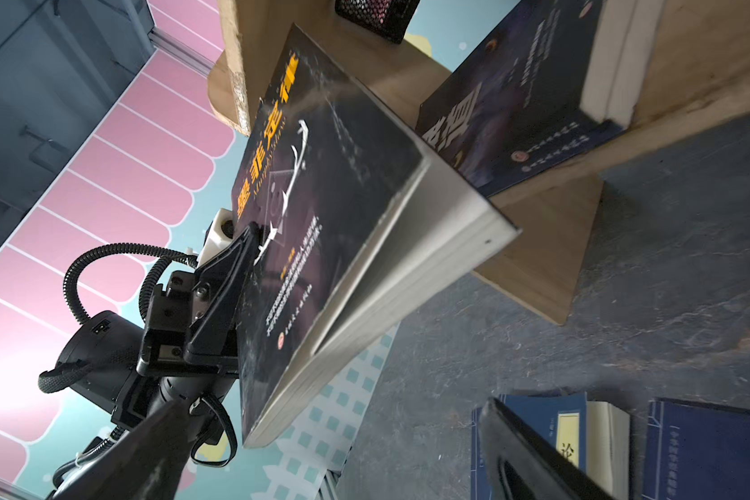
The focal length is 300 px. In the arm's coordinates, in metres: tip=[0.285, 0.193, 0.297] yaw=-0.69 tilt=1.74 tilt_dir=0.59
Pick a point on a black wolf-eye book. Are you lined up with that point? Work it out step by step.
Black wolf-eye book: pixel (516, 97)
Where the gripper would land, going straight down: below the picture
Offset right in the picture ≈ 0.163 m
Offset up in the picture ≈ 0.102 m
Picture right, in the arm's axes = (cos(yaw), sin(yaw)) = (cos(-0.69), sin(-0.69)) = (0.771, -0.637)
Picture up, in the arm's axes = (-sin(yaw), cos(yaw)) = (0.637, 0.771)
Move = offset right × picture right + offset up × picture up = 0.163 × (0.771, -0.637) + 0.102 × (0.637, 0.771) = (0.191, -0.025) m
New position = tip + move = (0.285, 0.193) + (0.191, -0.025) = (0.476, 0.168) m
Length of the move = √(0.191² + (-0.025)²) = 0.193 m
Lined up (within 0.02 m)? 0.193 ≥ 0.02, so no
